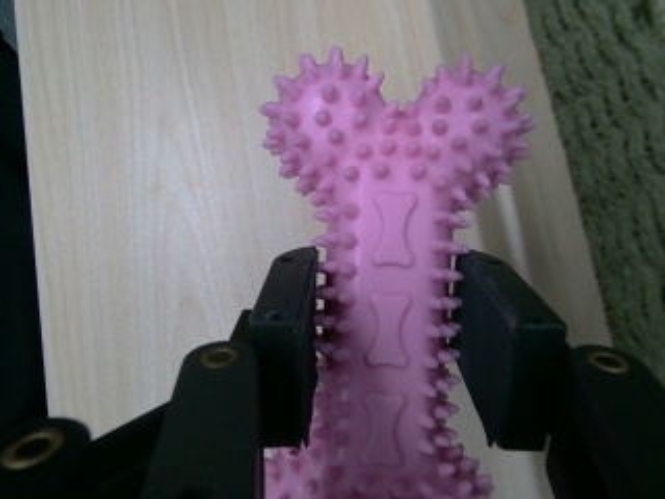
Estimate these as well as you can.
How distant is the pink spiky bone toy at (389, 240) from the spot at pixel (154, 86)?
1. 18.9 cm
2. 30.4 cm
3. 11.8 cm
1.

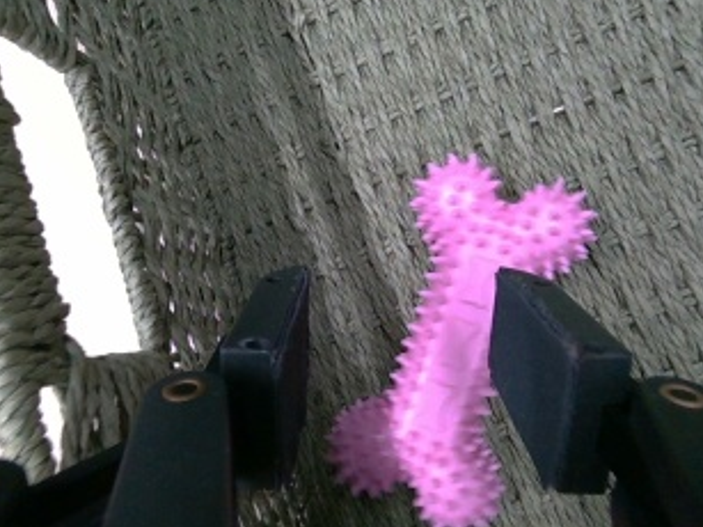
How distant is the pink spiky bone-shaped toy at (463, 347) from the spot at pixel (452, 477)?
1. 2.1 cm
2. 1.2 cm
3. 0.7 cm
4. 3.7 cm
4.

